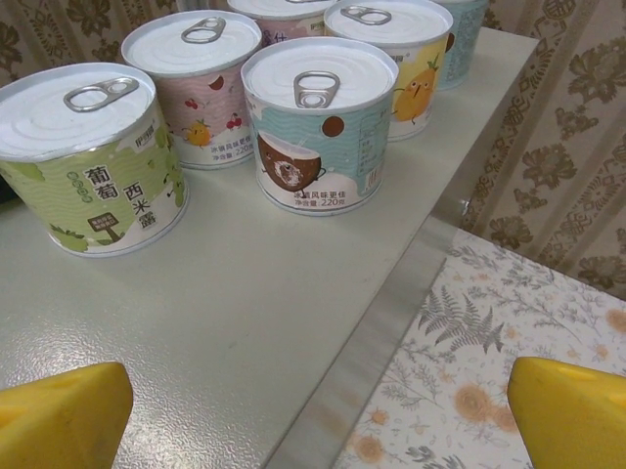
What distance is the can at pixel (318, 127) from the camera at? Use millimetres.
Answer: 164
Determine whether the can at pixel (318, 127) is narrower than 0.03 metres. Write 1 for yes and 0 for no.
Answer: 0
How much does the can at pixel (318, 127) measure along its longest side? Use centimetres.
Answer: 9.5
